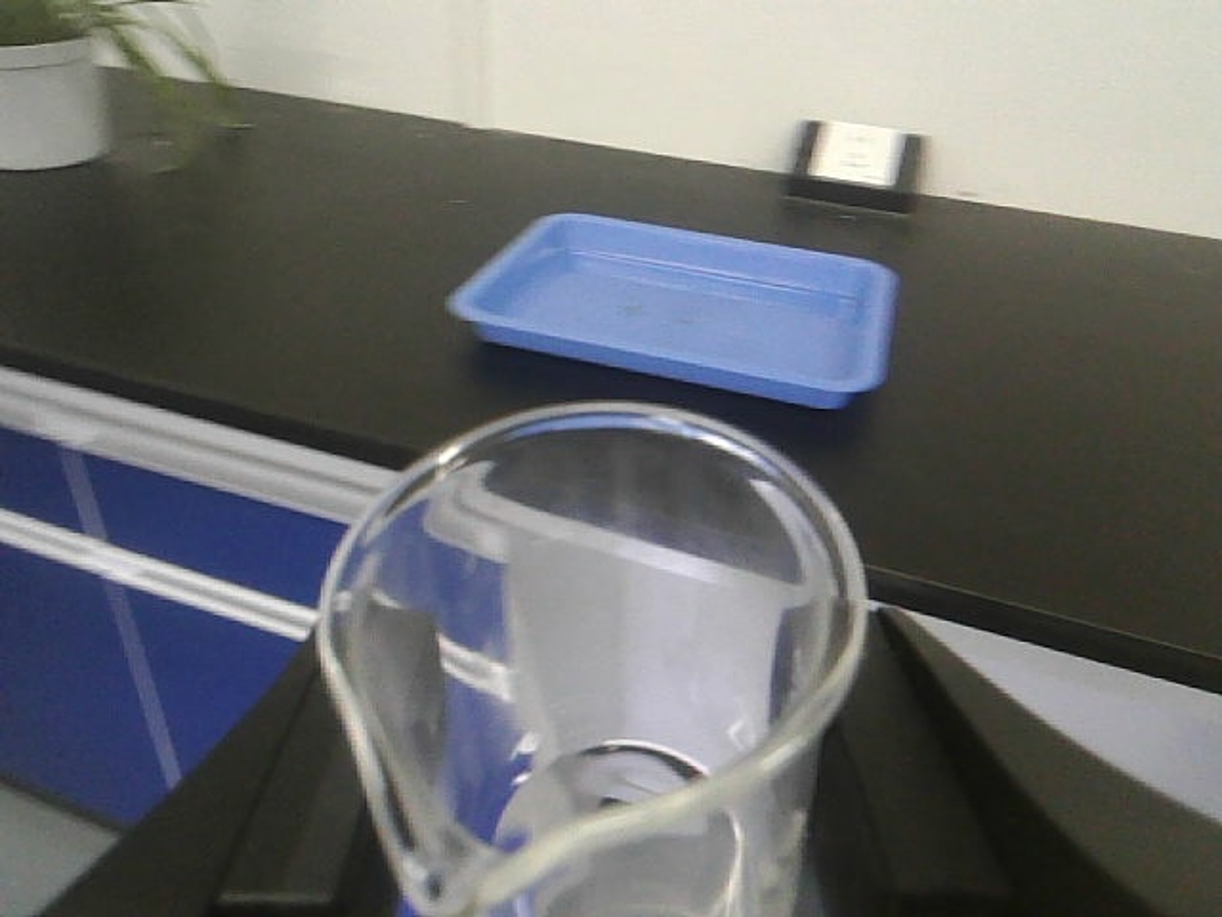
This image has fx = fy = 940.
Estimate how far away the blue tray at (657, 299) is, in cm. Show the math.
Actual size ≈ 33.3 cm
Endpoints: (485, 267), (888, 342)
Apparent size = √((888 − 485)² + (342 − 267)²) = 410 px
Distance = focal length × actual size ÷ apparent size = 940 × 33.3 ÷ 410 = 76.3 cm
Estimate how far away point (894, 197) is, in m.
1.085
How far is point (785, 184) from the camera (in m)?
1.117
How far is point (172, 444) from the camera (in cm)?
72.7
